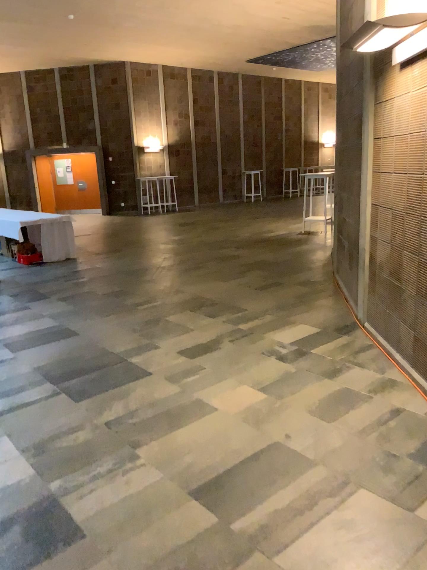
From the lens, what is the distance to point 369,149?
397 centimetres

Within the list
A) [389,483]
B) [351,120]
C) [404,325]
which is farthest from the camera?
[351,120]

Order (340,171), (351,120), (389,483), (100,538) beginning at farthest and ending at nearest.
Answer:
1. (340,171)
2. (351,120)
3. (389,483)
4. (100,538)

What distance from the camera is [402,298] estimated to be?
3.16 metres

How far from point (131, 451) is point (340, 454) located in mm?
1066

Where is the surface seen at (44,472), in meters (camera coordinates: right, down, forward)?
(-0.83, 0.96, 2.35)

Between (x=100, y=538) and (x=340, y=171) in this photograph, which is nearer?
(x=100, y=538)

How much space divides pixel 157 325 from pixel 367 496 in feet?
8.75

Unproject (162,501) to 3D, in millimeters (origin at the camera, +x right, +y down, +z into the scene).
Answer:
(-222, 982, 2100)

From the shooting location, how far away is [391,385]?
10.0 ft

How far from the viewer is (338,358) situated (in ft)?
11.5

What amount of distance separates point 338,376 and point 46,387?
1988 millimetres

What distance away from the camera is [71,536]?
6.32 ft

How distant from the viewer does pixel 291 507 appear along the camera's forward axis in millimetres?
2018

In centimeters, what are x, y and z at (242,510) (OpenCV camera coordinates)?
(13, 98, 202)

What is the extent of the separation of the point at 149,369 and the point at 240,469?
52.9 inches

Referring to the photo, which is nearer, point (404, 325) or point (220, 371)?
point (404, 325)

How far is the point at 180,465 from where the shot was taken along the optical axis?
235 cm

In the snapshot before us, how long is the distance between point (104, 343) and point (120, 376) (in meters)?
0.71

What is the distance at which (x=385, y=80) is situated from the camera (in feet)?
11.3

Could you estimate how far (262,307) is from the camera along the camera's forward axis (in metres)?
4.77

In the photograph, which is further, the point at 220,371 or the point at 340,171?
the point at 340,171

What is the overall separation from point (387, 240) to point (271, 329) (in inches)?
49.4
